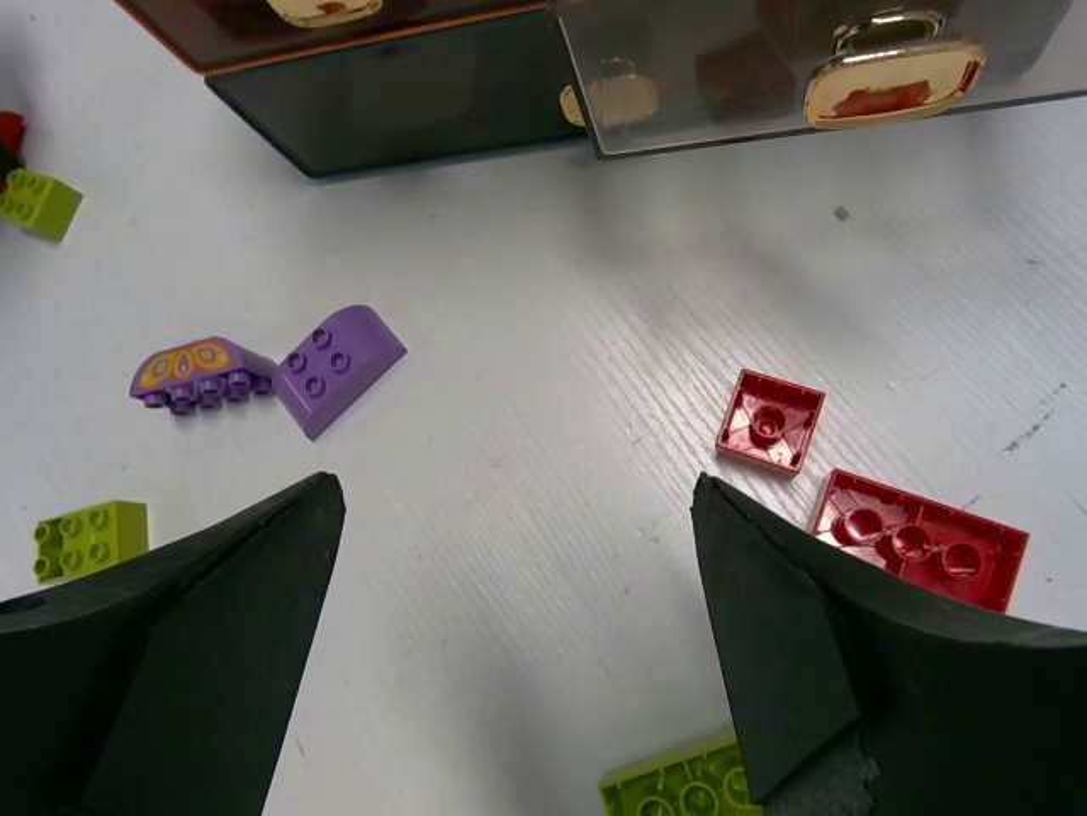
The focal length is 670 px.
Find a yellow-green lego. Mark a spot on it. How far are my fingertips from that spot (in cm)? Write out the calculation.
Where the fingertips would meet: pixel (515, 492), depth ≈ 14.9 cm
Yellow-green lego: pixel (80, 543), depth ≈ 31.8 cm
Forward = object depth - fingertip depth = 31.8 - 14.9 = 16.9 cm
Right of the fingertips ≈ -21.7 cm
Down from the fingertips ≈ 4.4 cm
Straight-line distance = sqrt(forward^2 + right^2 + down^2) = sqrt(16.9^2 + (-21.7)^2 + 4.4^2) = 27.9 cm
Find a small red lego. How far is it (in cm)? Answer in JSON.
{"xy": [963, 556], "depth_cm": 22.5}
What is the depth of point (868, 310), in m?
0.267
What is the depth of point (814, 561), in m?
0.096
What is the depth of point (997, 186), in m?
0.265
